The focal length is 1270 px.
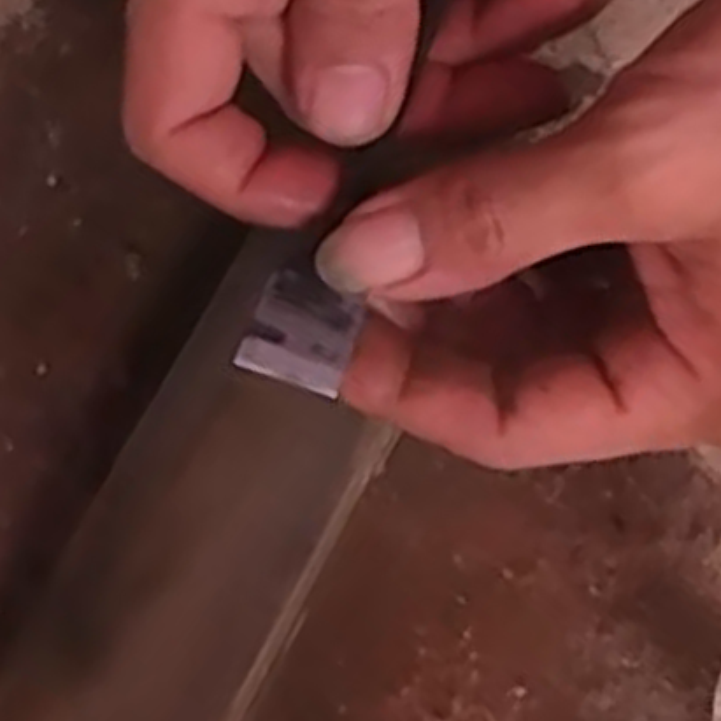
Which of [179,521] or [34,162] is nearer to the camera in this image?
[179,521]

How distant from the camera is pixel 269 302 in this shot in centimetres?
26.0

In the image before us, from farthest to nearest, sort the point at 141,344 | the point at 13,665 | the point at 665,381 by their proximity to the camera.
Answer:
the point at 141,344
the point at 13,665
the point at 665,381

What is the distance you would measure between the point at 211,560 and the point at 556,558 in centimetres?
9.7

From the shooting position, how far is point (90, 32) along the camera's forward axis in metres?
0.408

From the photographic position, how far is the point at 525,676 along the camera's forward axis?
349 mm

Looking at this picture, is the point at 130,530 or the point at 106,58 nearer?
the point at 130,530

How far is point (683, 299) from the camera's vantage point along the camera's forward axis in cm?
24.3

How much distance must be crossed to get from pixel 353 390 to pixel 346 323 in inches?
0.54

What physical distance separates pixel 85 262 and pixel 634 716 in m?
0.204

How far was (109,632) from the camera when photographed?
326mm

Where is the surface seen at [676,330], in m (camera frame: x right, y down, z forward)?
(0.061, -0.006, 0.244)

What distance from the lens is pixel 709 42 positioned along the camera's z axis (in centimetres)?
23.1

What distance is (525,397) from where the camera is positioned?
25.5 cm

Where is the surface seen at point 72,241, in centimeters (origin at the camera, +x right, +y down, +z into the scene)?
(-8.8, -3.7, 38.7)

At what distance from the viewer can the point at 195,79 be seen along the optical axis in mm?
256

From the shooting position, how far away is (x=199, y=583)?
1.085 feet

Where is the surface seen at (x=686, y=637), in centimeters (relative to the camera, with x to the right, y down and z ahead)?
(8.9, 7.6, 35.0)

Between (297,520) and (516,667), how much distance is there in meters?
0.074

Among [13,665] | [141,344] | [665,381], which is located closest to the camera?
[665,381]

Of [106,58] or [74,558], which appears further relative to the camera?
[106,58]

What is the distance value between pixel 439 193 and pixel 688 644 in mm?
164

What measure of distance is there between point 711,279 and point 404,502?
14.6 centimetres
